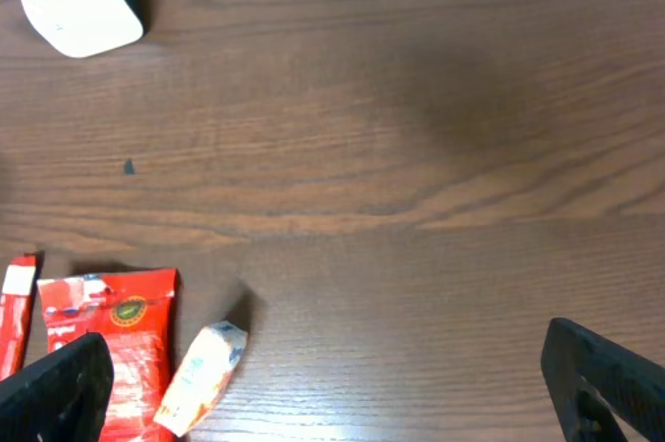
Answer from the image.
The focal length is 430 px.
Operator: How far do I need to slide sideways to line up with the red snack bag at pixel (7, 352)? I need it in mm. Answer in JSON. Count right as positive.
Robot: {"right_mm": -272}
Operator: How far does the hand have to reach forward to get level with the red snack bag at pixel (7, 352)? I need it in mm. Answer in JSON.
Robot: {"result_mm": 212}
